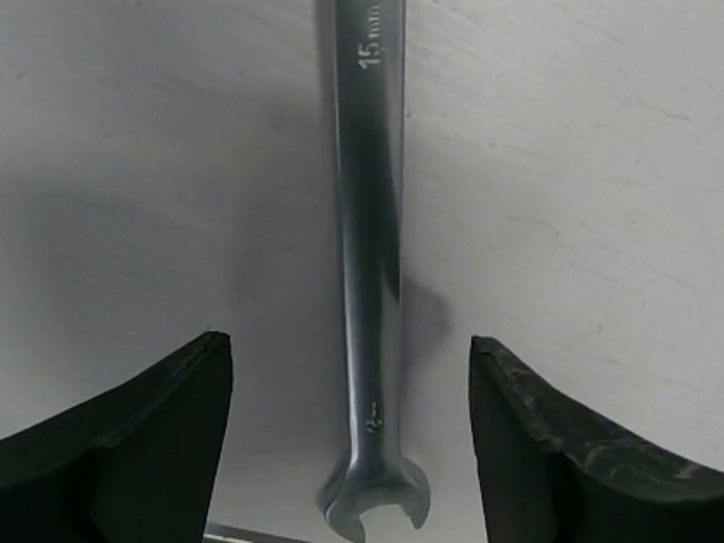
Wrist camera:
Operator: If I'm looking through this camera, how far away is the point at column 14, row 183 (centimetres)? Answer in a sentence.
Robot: The point at column 14, row 183 lies at roughly 13.5 cm from the camera.
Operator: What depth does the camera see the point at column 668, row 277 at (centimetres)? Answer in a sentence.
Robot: The point at column 668, row 277 appears at a camera distance of 16.4 cm.
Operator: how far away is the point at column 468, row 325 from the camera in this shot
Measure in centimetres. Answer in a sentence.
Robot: The distance between the lens and the point at column 468, row 325 is 16.6 cm.
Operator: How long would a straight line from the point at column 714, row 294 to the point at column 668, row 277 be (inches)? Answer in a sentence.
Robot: The real-world distance between the point at column 714, row 294 and the point at column 668, row 277 is approximately 0.6 in.
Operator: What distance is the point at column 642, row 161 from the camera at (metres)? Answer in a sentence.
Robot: The z-distance from the camera to the point at column 642, row 161 is 0.146 m.
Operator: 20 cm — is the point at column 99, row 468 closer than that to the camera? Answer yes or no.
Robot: Yes.
